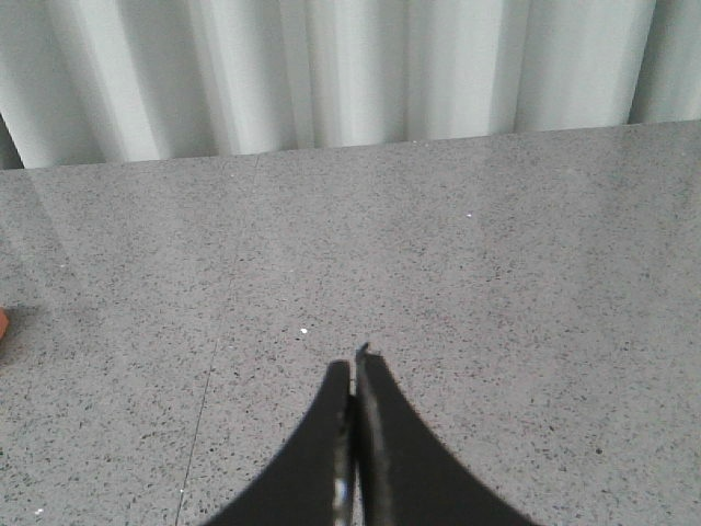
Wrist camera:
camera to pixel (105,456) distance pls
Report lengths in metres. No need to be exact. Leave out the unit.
0.33

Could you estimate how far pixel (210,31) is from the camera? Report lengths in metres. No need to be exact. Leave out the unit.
0.58

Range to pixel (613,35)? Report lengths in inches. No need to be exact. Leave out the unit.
24

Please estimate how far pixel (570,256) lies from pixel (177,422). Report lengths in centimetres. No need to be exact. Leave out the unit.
33

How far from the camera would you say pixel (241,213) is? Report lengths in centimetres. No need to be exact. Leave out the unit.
54

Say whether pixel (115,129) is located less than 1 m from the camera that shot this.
yep

